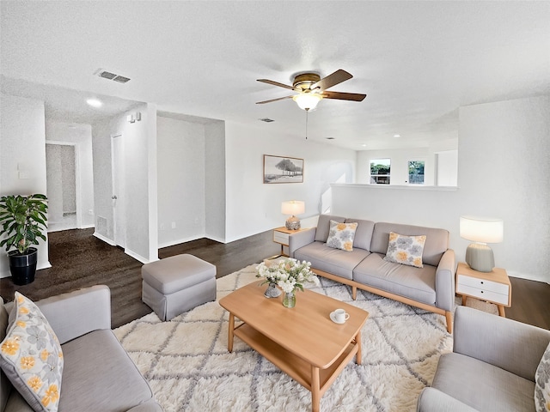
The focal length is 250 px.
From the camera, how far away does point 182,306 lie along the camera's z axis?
2.56 meters

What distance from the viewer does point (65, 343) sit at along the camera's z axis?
1.55 m

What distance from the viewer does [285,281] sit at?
1.95 metres

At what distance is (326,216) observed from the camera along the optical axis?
3830 mm

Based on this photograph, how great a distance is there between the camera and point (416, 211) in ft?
13.2

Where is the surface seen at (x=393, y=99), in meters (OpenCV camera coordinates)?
(1.66, -1.49, 3.57)

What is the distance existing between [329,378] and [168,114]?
181 inches

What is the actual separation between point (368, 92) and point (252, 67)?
159cm

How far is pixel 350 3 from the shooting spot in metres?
1.58

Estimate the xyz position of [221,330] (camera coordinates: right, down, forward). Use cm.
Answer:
(-49, 113, 230)

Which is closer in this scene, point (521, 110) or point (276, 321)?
point (276, 321)

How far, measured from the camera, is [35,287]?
3.16m

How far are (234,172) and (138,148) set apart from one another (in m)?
1.82

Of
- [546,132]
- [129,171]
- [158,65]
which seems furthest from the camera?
[129,171]

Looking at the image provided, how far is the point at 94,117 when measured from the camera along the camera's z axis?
4738 mm

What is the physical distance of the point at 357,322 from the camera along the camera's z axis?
5.98 ft

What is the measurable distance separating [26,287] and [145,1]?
11.9ft

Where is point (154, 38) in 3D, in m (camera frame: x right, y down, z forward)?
(-0.95, -1.32, 1.99)

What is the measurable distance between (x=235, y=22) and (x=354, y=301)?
283cm

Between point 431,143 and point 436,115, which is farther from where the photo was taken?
point 431,143

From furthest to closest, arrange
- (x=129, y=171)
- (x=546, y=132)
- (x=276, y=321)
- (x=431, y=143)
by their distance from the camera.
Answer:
1. (x=431, y=143)
2. (x=129, y=171)
3. (x=546, y=132)
4. (x=276, y=321)

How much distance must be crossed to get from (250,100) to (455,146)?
7233 mm

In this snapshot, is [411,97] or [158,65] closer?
[158,65]
